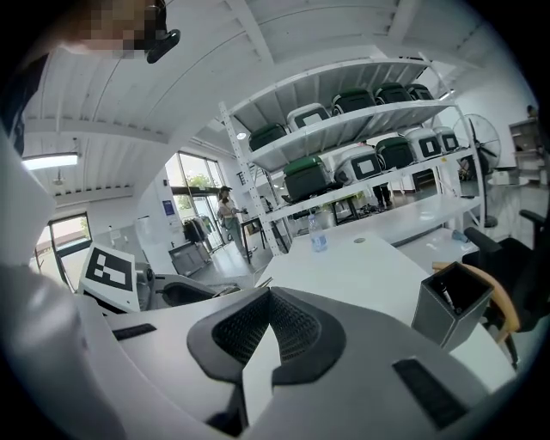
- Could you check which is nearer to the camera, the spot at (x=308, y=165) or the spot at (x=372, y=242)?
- the spot at (x=372, y=242)
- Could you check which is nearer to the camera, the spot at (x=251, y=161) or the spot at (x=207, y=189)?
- the spot at (x=251, y=161)
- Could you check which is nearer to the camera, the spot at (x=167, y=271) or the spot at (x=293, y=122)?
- the spot at (x=293, y=122)
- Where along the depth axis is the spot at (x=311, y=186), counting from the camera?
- 783 mm
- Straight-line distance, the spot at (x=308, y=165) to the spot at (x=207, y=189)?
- 4939 mm
